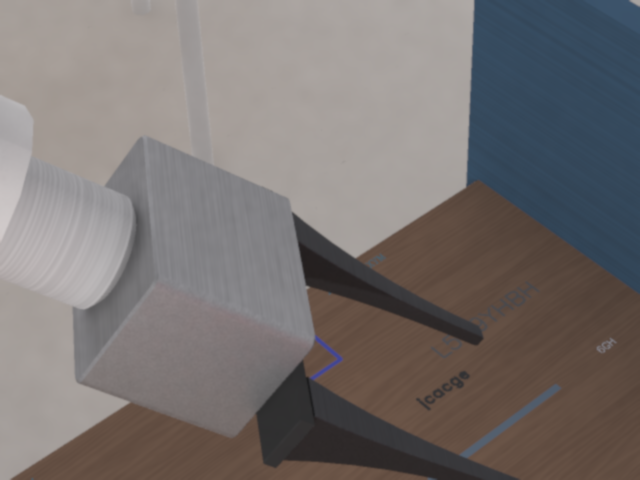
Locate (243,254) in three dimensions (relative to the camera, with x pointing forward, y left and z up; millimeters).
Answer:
(579, 26, -5)

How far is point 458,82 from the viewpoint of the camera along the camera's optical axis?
2.40 meters

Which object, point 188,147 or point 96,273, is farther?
point 188,147

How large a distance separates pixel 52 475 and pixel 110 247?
48.5 centimetres

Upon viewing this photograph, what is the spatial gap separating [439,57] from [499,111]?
4.339 feet

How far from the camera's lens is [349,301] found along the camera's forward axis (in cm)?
111.0

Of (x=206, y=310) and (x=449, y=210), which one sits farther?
(x=449, y=210)

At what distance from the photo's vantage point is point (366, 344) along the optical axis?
42.64 inches

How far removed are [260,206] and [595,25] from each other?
1.501 ft

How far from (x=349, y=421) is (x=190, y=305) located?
0.07 metres

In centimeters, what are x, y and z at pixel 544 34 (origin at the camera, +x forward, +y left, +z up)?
(105.2, -14.0, 12.8)

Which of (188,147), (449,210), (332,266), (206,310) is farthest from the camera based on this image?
(188,147)

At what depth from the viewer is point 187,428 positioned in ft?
3.41

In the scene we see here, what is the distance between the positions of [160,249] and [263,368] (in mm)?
56

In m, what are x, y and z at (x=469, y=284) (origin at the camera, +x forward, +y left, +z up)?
(1.118, -0.099, -0.029)

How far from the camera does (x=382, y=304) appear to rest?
2.195 feet

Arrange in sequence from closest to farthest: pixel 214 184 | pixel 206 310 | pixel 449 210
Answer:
pixel 206 310, pixel 214 184, pixel 449 210

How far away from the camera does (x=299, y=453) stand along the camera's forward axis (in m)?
0.58

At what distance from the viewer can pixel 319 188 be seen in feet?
7.38

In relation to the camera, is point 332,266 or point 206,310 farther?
point 332,266

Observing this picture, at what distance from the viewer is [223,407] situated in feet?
1.91

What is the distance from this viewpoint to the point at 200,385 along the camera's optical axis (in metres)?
0.57

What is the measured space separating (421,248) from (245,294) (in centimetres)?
58.8
